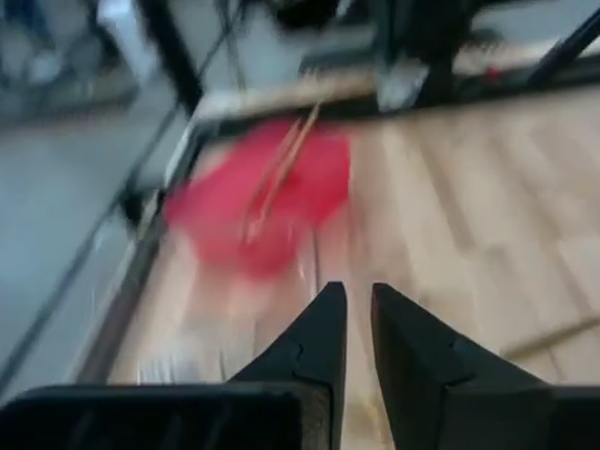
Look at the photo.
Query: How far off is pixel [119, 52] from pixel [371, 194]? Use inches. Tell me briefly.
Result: Roughly 162.3 in in a straight line.
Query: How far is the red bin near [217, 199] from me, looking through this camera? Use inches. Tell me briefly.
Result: The red bin near [217, 199] sits about 18.0 in away.
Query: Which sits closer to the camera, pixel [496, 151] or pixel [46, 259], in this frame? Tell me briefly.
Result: That would be pixel [496, 151].
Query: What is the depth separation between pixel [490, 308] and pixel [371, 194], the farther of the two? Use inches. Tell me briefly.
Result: About 5.7 in further away.
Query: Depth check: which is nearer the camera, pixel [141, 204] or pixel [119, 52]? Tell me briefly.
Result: Looks like pixel [141, 204].
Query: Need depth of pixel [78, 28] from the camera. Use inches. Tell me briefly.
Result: Somewhere near 169.2 in.
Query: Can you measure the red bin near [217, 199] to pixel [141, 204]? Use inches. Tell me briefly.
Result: Looks like 4.9 in.
